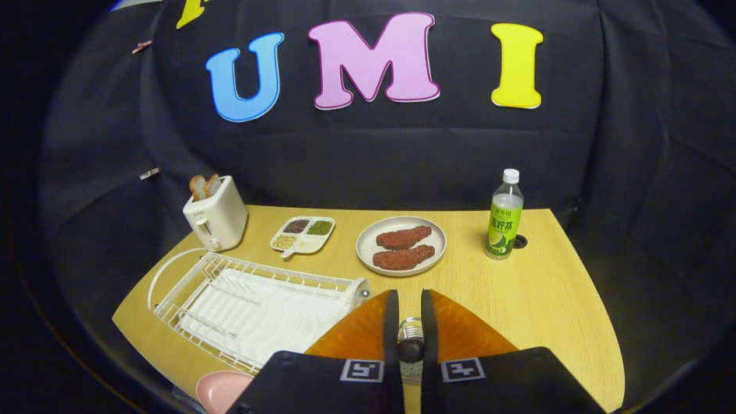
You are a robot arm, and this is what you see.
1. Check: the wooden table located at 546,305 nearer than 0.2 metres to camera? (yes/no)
no
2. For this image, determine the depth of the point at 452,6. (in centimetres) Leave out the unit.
42.9
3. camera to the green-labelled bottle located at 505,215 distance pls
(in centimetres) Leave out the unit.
40.3
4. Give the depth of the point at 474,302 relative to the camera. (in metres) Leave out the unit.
0.378
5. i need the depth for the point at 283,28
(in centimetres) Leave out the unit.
52.8
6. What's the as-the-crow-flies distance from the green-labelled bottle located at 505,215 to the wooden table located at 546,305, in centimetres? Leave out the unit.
20.3
